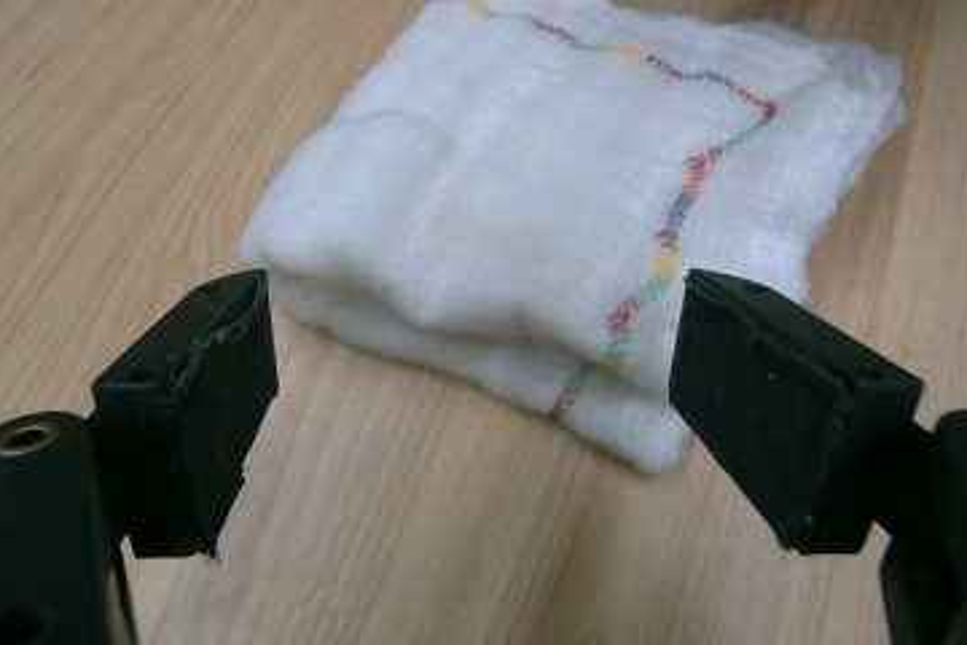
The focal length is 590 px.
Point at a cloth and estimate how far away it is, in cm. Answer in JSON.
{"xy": [578, 146], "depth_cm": 15.7}
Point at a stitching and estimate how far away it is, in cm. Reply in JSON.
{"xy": [621, 315], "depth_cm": 13.5}
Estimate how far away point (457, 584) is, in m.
0.139
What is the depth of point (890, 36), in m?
0.190
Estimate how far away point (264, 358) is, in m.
0.098
